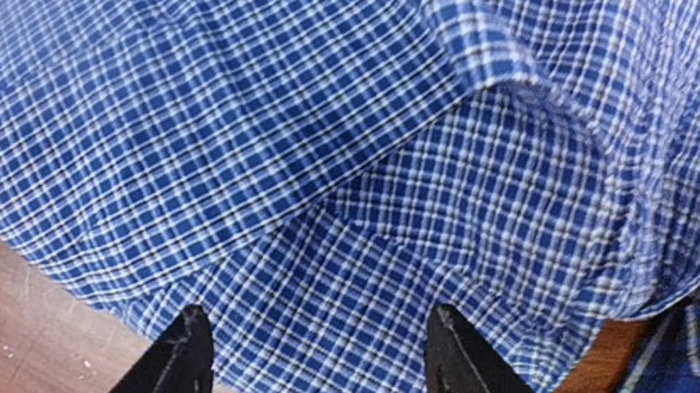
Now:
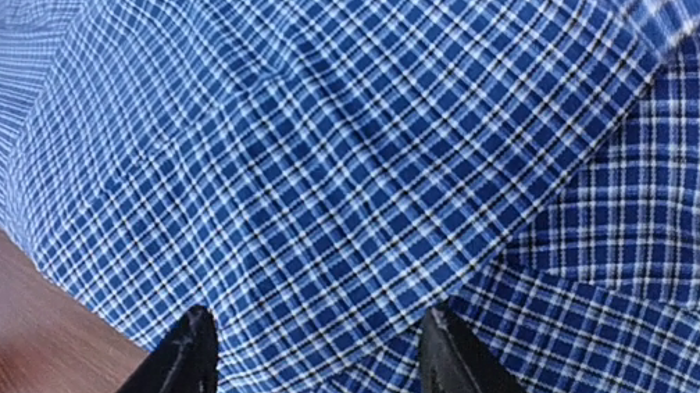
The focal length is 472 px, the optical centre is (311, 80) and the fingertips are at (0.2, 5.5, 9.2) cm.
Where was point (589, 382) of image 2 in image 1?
[379, 310]
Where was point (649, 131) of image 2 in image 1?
[448, 137]
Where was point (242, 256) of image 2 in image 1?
[119, 167]
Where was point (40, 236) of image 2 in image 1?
out of view
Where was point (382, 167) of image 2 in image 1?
[247, 115]
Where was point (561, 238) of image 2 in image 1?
[368, 199]
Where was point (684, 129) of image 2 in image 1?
[474, 142]
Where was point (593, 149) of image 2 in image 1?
[405, 139]
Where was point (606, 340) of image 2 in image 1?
[393, 282]
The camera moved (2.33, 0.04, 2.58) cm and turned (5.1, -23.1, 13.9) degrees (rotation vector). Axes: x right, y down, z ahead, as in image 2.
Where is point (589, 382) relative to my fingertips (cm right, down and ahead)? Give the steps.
Same point in image 1: (379, 310)
Lens distortion: too large to triangulate
Depth ≈ 7.6 cm
Right of the camera ≈ 6.1 cm
Down from the camera ≈ 6.6 cm
From the fingertips = (right, down, depth) − fingertips = (6.1, 6.6, 7.6) − (0.2, 5.5, 9.2) = (5.9, 1.1, -1.6) cm
Between the fingers? no
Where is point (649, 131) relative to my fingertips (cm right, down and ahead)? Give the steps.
Same point in image 1: (448, 137)
Lens distortion: too large to triangulate
Depth ≈ 8.1 cm
Right of the camera ≈ 7.1 cm
Down from the camera ≈ 1.1 cm
From the fingertips = (right, down, depth) − fingertips = (7.1, 1.1, 8.1) − (0.2, 5.5, 9.2) = (6.9, -4.4, -1.1) cm
Between the fingers? no
